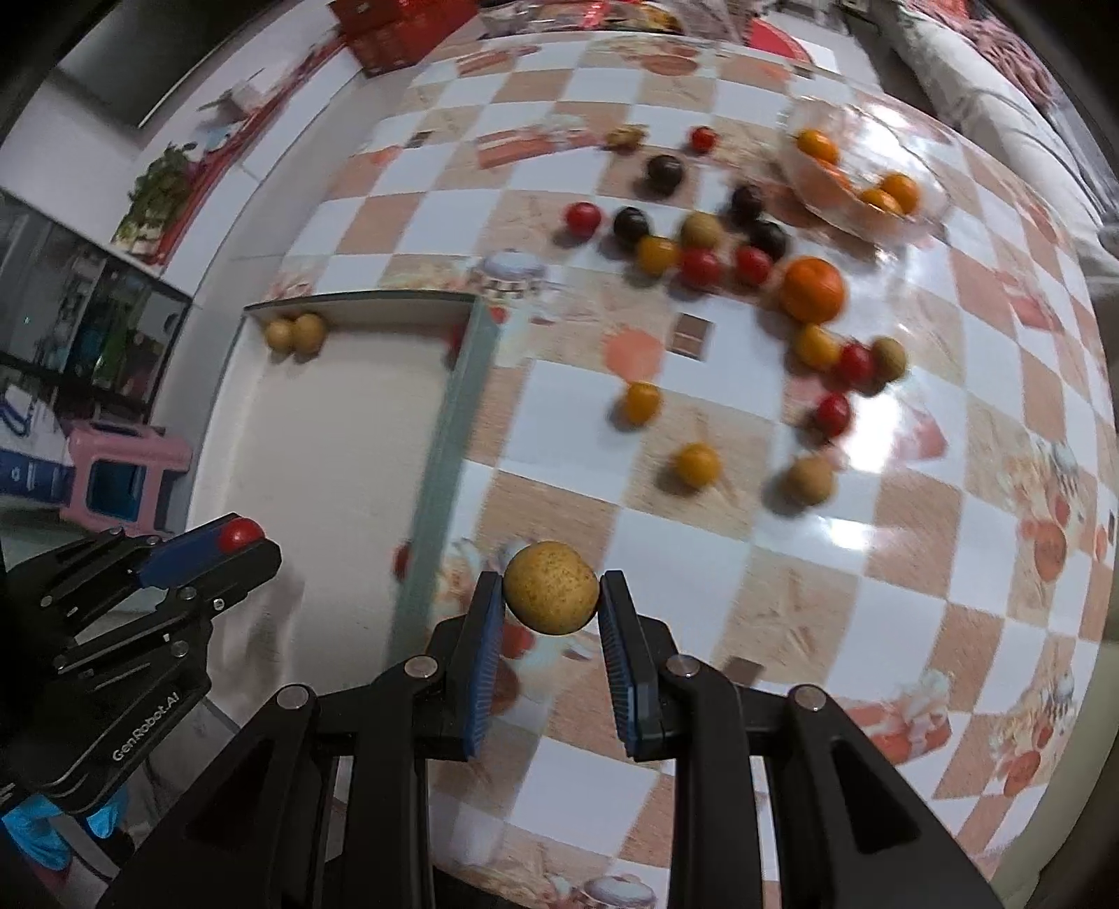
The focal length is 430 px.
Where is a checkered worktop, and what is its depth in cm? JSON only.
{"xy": [700, 546], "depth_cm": 19.4}
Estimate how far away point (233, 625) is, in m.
0.241
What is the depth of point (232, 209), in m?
1.134
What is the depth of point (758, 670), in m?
0.177
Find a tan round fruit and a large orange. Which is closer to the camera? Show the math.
Tan round fruit: at (551, 588), depth ≈ 11.0 cm
Large orange: at (812, 289), depth ≈ 17.2 cm
Compare the depths: 11.0 < 17.2
Closer: tan round fruit
